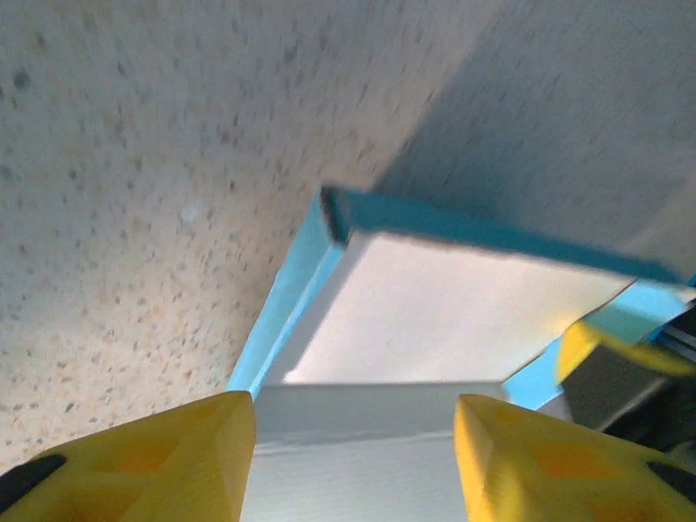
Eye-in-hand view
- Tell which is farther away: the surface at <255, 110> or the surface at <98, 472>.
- The surface at <255, 110>
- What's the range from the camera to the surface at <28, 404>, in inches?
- Around 6.4 inches
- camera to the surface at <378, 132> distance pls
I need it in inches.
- Around 7.7 inches
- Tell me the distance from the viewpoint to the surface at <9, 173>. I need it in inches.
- Around 5.1 inches
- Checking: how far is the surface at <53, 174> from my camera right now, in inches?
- Around 5.3 inches
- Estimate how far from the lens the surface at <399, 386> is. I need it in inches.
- Around 10.4 inches
